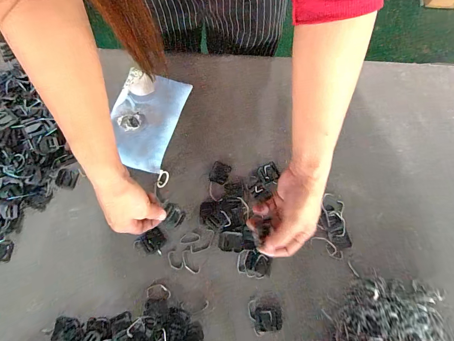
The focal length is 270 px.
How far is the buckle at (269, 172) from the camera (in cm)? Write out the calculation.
Edge pixels: (256, 172), (279, 172)
Physical size ≈ 3.8 cm
Size in the image = 279 − 256 = 23 px
Depth = focal length × physical size / size in the image = 270 × 3.8 / 23 = 44.6 cm
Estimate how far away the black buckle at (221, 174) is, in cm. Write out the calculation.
Edge pixels: (221, 161), (214, 182)
Physical size ≈ 3.6 cm
Size in the image = √((221 − 214)² + (182 − 161)²) = 22 px
Depth = focal length × physical size / size in the image = 270 × 3.6 / 22 = 44.2 cm
